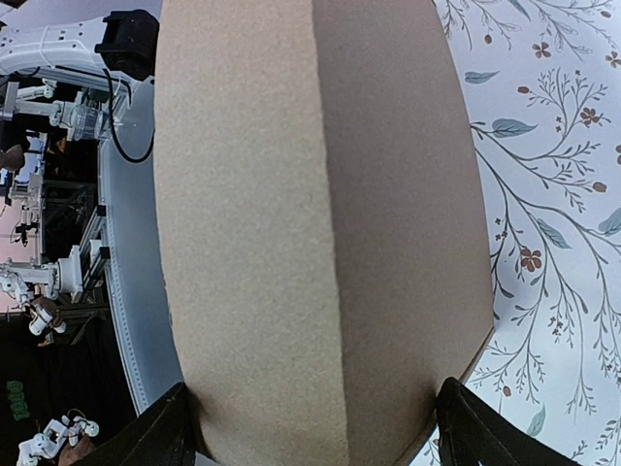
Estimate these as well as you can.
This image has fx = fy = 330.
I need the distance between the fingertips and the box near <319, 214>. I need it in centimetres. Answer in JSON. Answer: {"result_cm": 6.5}
